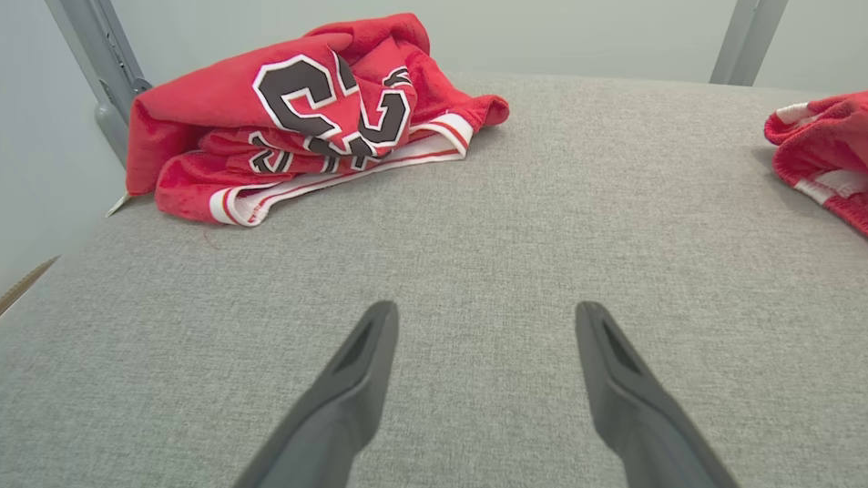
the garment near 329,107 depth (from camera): 25.8 centimetres
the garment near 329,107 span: 21.8 centimetres
